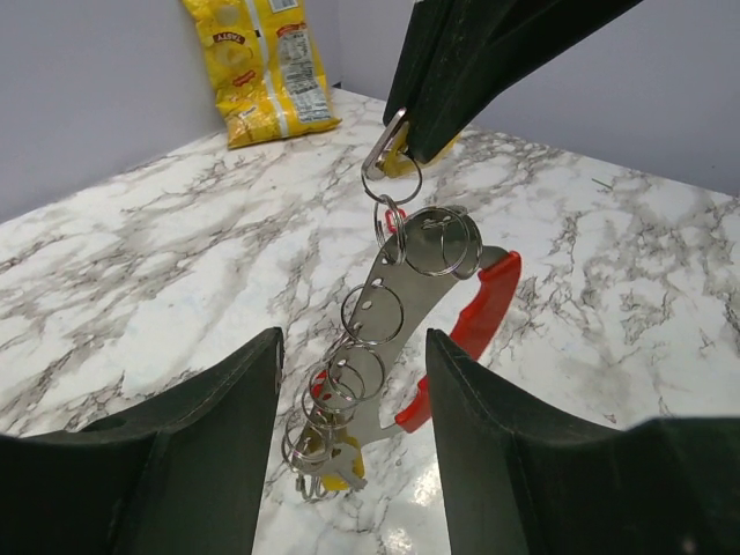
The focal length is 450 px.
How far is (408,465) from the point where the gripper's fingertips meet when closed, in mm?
174

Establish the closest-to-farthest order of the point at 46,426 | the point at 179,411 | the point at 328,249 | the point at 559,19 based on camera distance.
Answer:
the point at 179,411, the point at 559,19, the point at 46,426, the point at 328,249

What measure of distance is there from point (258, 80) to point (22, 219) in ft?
1.149

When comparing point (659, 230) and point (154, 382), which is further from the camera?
point (659, 230)

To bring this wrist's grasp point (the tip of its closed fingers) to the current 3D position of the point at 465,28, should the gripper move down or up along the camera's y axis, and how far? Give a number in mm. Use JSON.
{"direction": "up", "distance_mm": 73}

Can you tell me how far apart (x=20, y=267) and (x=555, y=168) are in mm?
620

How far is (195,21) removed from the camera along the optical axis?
1.866ft

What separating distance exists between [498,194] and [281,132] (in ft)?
1.027

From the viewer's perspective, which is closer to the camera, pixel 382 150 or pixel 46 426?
pixel 382 150

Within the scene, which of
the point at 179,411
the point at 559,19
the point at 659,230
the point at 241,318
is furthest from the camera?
the point at 659,230

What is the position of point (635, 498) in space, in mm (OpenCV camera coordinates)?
(22, 18, 38)

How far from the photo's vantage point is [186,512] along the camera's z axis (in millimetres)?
73

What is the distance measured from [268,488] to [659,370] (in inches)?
11.95

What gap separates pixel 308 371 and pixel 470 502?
0.882ft

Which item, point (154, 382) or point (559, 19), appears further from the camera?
point (154, 382)

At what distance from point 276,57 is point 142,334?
0.459 metres

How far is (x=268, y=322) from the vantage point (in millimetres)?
381

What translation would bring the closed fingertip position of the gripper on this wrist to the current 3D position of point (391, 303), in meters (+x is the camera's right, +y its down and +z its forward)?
(0.013, -0.011, 0.010)

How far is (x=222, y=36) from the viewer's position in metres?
0.590

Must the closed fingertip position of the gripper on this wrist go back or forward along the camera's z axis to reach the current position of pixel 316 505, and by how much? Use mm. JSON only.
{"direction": "forward", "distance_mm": 120}

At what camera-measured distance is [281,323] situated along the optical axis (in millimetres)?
381

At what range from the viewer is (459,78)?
104mm

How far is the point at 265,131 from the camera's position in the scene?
62.8cm

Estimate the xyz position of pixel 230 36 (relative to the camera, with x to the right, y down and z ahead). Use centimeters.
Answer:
(-18.9, -32.7, 59.5)

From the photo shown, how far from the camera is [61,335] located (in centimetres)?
36.5

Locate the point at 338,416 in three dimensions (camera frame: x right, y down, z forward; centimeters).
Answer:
(-1.4, 5.3, 18.0)

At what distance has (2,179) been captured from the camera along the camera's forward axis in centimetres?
47.5
